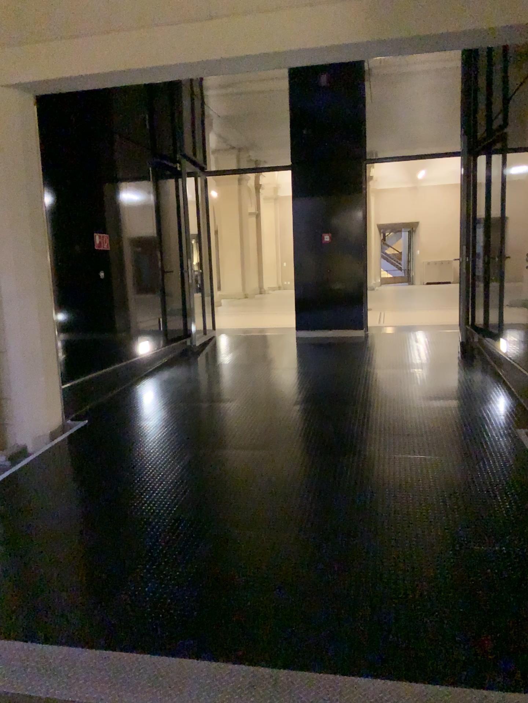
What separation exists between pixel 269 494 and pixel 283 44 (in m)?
3.09

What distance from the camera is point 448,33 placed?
12.8ft

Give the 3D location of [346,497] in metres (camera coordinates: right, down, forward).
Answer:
(0.50, 0.91, 3.47)

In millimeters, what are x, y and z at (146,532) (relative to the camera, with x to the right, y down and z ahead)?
(-632, 1021, 3158)

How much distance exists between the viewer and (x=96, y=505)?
139 inches

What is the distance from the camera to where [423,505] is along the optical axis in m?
3.30

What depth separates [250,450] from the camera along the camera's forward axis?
13.9 ft

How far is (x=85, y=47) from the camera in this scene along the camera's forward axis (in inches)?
169

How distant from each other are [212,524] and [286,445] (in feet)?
3.99

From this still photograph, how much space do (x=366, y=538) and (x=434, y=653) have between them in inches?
33.4

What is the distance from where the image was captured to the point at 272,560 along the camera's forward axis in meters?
2.85

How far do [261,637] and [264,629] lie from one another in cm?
5

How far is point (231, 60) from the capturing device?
13.9 ft

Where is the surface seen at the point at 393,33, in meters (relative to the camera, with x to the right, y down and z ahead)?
(0.88, -2.10, 3.95)

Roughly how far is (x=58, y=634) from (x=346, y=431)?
8.62ft

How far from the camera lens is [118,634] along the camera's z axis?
237cm

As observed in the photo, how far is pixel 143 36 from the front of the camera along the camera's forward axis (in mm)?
4293
